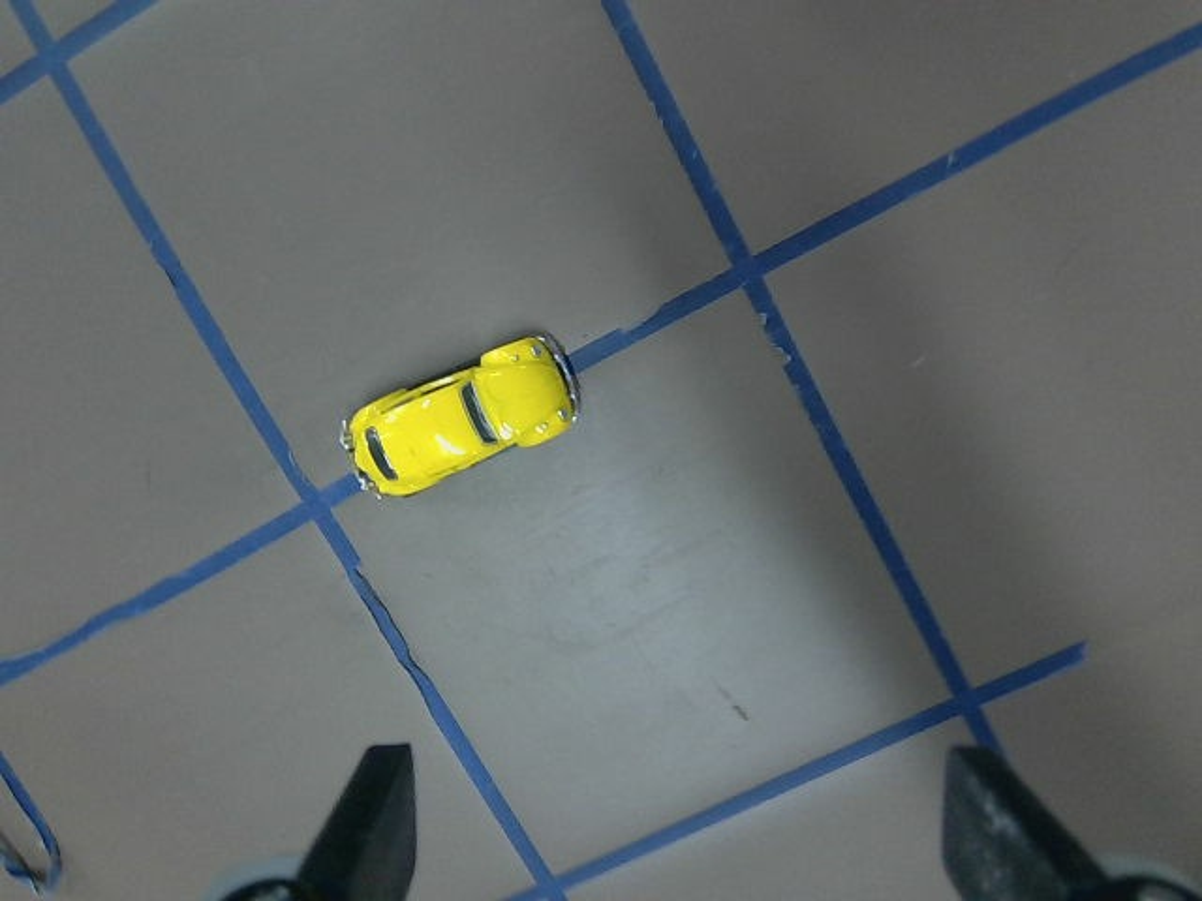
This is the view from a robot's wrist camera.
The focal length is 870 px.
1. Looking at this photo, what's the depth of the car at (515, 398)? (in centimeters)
I'd estimate 39.2 cm.
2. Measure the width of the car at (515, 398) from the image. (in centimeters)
4.2 cm, roughly.
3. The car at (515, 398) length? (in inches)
I'd say 4.5 in.
